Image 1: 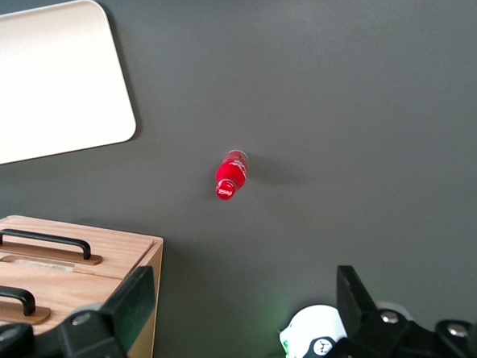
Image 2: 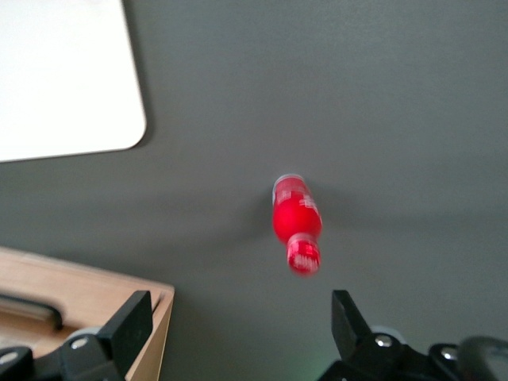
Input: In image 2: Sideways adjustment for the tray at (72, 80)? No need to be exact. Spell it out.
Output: Twenty-two centimetres to the left
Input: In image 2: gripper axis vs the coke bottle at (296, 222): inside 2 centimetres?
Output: No
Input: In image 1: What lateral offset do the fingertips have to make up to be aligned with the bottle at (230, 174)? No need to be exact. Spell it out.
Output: Four centimetres to the left
